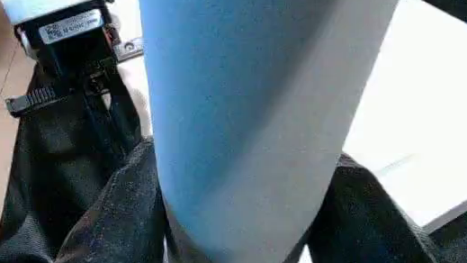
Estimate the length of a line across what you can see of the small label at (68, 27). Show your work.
Actual size ≈ 3.8 cm
Edge pixels: (41, 37), (101, 17)
Apparent size = √((101 − 41)² + (37 − 17)²) = 63 px
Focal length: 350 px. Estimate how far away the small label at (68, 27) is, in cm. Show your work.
Depth = focal length × actual size ÷ apparent size = 350 × 3.8 ÷ 63 = 21.1 cm
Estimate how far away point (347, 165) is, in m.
0.085
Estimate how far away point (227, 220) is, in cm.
7.3
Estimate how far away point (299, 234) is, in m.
0.082
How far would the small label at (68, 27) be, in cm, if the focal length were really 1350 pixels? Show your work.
Depth = focal length × actual size ÷ apparent size = 1350 × 3.8 ÷ 63 = 81.4 cm
